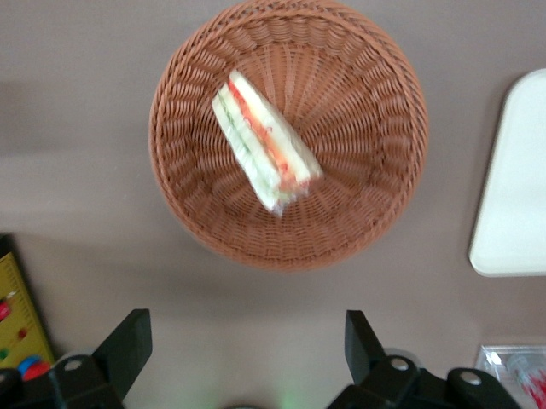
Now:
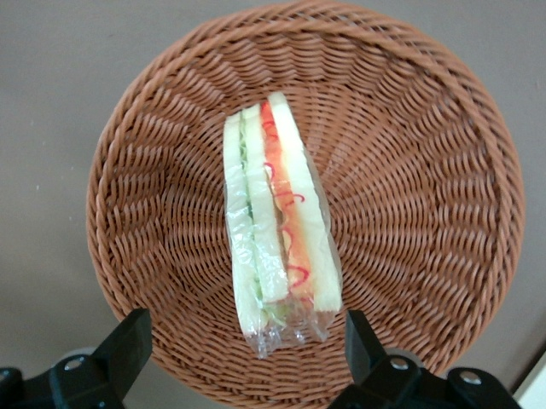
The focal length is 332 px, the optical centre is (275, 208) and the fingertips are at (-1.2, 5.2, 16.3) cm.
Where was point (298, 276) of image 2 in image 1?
[283, 169]
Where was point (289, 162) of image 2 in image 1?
[256, 111]
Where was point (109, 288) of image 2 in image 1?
[180, 214]
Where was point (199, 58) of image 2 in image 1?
[193, 58]
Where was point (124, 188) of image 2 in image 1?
[172, 151]
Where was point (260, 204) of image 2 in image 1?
[251, 142]
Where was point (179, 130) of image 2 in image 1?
[192, 104]
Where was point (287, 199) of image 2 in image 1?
[263, 132]
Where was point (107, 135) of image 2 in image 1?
[152, 120]
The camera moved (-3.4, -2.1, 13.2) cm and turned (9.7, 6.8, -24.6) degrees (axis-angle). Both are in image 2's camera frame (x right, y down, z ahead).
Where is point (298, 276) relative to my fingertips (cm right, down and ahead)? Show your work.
Same point in image 1: (283, 169)
Lens distortion: small
Without the rotation = (283, 169) rotated by (-9.7, -6.8, 24.6) degrees = (248, 222)
Shift in y = 222 - 276 = -54 px
Pixels from centre = 222 - 208 = 14 px
Depth = (focal length * move down - pixels from centre * move ahead) / shift = (332 * (-2.1) - 14 * 13.2) / (-54) = (-697.2 - 184.8) / (-54) = -882 / (-54) = 16.3 cm
Right of the camera = (x - centre x) * depth / focal length = (298 - 275) * 16.3 / 332 = 1.1 cm
Down from the camera = (y - centre y) * depth / focal length = (276 - 208) * 16.3 / 332 = 3.3 cm
Offset = (right, down, depth) - fingertips = (1.1, 3.3, 16.3) - (-1.2, 5.2, 16.3) = (2.3, -1.9, 0.0) cm
Is that point where the fingertips would close? no
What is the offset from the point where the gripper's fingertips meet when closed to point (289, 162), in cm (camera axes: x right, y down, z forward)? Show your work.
Same point in image 1: (256, 111)
Lens distortion: small
Without the rotation = (256, 111) rotated by (-9.7, -6.8, 24.6) degrees = (248, 160)
Shift in x = 248 - 289 = -41 px
Pixels from centre = 248 - 275 = -27 px
Depth = (focal length * move right - pixels from centre * move ahead) / shift = (332 * (-3.4) - (-27) * 13.2) / (-41) = (-1128.8 - (-356.4)) / (-41) = -772.4 / (-41) = 18.8 cm
Right of the camera = (x - centre x) * depth / focal length = (289 - 275) * 18.8 / 332 = 0.8 cm
Down from the camera = (y - centre y) * depth / focal length = (162 - 208) * 18.8 / 332 = -2.6 cm
Offset = (right, down, depth) - fingertips = (0.8, -2.6, 18.8) - (-1.2, 5.2, 16.3) = (2.0, -7.8, 2.5) cm
Is that point where the fingertips would close? no
